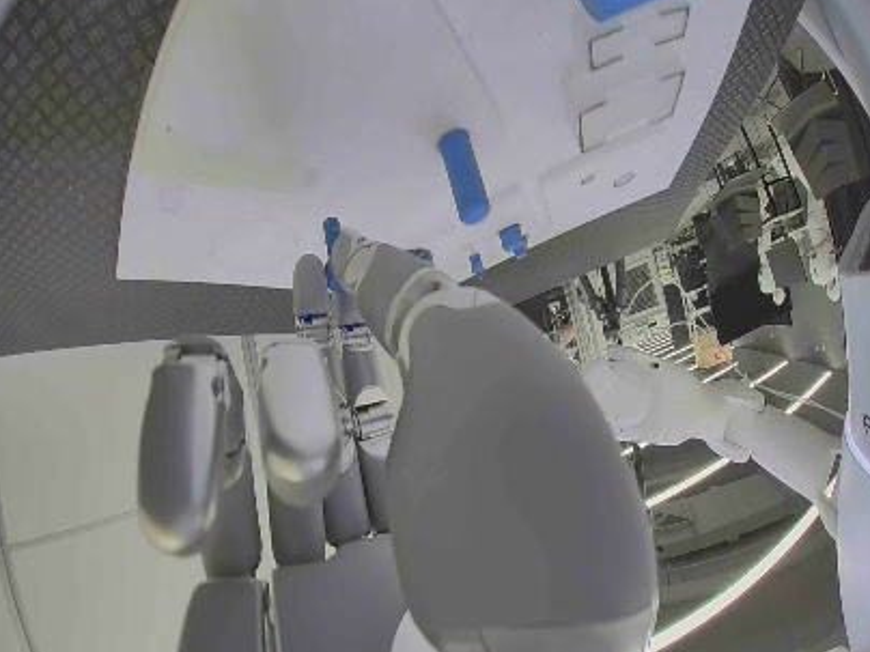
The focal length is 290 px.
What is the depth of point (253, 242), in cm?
17.1
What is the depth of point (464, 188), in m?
0.13
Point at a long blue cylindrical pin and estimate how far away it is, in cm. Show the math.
Position in the image: (457, 153)
Opposite edges: (450, 132), (477, 220)
Span in pixels = sqrt((477 - 450)^2 + (220 - 132)^2) = 92 px
Physical span: about 4.4 cm
Distance from the camera = focal length * physical span / span in pixels = 290 * 4.4 / 92 = 13.9 cm
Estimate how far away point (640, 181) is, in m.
0.22
